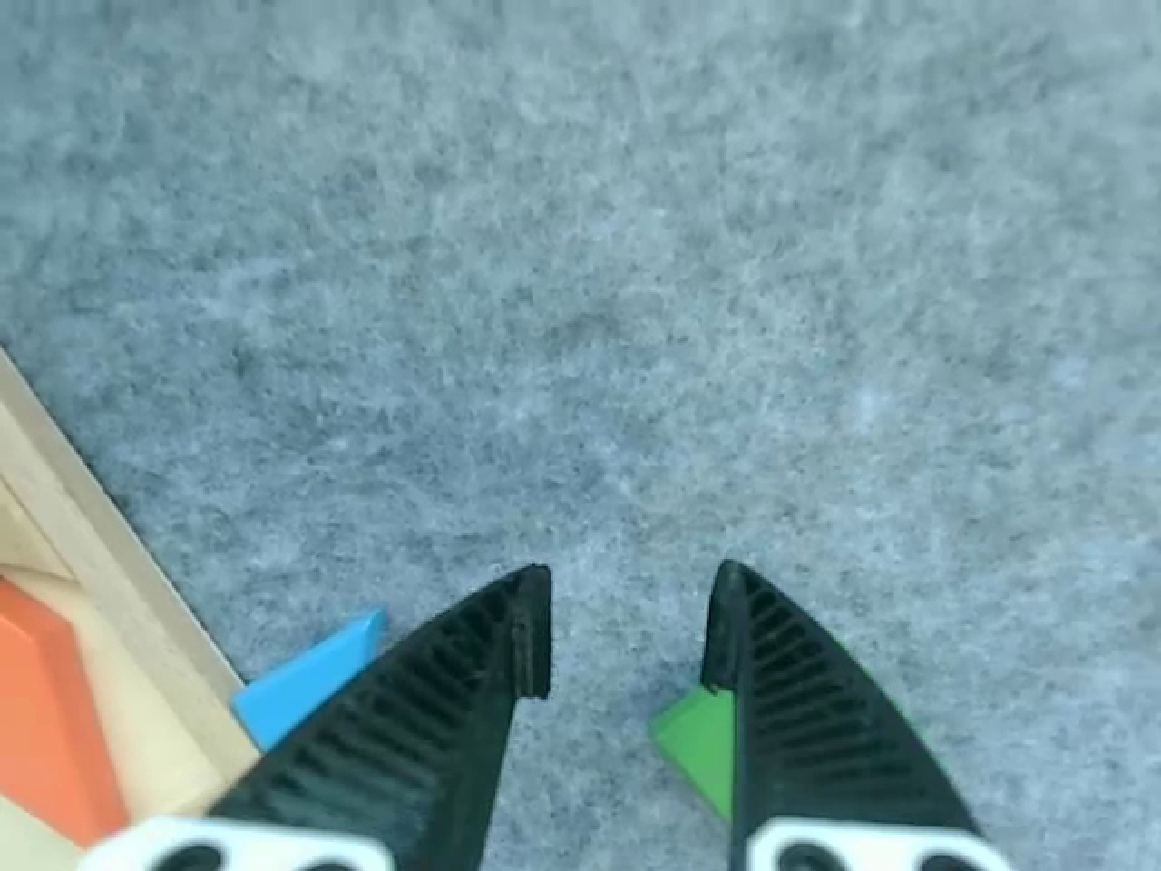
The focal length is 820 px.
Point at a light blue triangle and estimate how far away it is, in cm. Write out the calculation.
Pixel: (280, 699)
Opposite edges: (245, 725), (380, 632)
Size in the image = √((380 − 245)² + (725 − 632)²) = 164 px
Physical size ≈ 3.1 cm
Distance = focal length × physical size / size in the image = 820 × 3.1 / 164 = 15.5 cm
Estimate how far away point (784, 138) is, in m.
0.135
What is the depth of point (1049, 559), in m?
0.141
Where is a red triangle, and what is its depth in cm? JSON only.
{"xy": [58, 775], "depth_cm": 15.7}
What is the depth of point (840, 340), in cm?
13.9
